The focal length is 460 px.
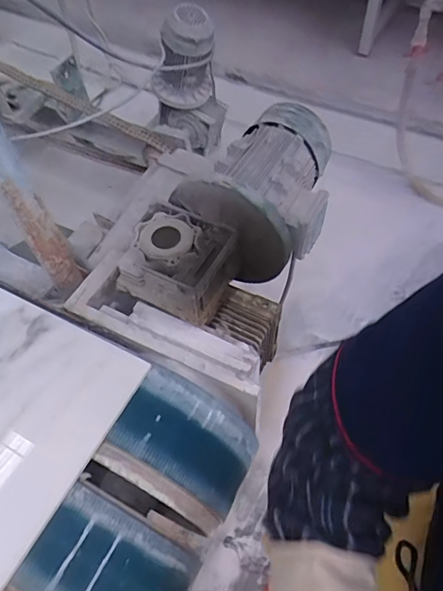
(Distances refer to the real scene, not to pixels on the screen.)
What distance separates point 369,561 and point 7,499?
401mm

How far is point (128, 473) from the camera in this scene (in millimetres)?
547

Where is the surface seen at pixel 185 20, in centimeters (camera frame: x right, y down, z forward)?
(-9.0, -69.4, 117.5)

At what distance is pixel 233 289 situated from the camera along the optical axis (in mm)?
734

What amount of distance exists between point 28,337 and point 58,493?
21.0cm

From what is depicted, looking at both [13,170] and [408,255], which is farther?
[408,255]

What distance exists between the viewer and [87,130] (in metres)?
1.804

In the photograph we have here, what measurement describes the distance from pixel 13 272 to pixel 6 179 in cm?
38.8

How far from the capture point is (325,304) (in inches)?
59.85

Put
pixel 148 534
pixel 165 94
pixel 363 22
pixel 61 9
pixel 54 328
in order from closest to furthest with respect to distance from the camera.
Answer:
pixel 148 534 < pixel 54 328 < pixel 165 94 < pixel 363 22 < pixel 61 9

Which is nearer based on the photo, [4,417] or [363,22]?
[4,417]

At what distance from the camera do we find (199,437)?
588 mm

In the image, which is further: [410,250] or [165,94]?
[410,250]

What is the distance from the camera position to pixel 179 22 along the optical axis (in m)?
1.177

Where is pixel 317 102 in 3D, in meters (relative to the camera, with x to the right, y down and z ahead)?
(0.430, -0.865, 2.082)

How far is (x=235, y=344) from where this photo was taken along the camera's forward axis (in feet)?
2.121

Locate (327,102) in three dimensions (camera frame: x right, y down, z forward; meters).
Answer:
(0.461, -0.839, 2.020)

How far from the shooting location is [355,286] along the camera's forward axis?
1566mm

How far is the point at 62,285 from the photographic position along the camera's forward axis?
0.749m

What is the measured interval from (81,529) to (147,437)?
0.119m

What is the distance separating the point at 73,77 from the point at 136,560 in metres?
1.567

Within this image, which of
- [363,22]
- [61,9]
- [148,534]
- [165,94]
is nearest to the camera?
[148,534]

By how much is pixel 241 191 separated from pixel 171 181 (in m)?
0.587
